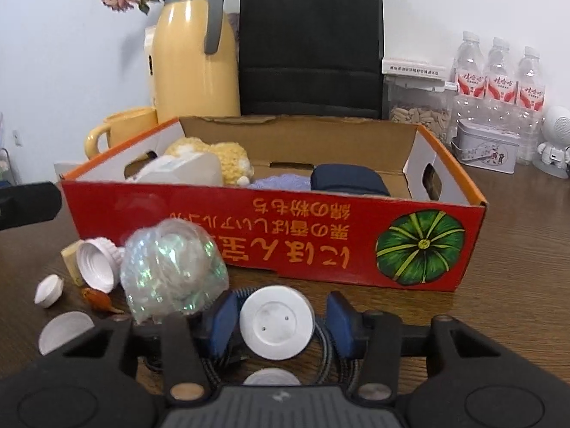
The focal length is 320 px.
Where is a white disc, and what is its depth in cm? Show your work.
Pixel: (277, 322)
Edges: (239, 323), (314, 323)
Size in pixels = 314 - 239 = 75 px
Real size: about 3.0 cm
Depth = focal length * real size / size in pixels = 320 * 3.0 / 75 = 12.8 cm
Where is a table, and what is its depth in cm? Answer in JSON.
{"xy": [539, 257], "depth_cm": 22.9}
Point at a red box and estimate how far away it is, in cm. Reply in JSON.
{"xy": [273, 239], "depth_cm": 20.7}
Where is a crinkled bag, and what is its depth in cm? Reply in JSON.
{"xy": [172, 269], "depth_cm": 15.9}
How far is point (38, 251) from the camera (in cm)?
25.9
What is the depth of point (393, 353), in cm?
7.1
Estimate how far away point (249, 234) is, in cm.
20.8
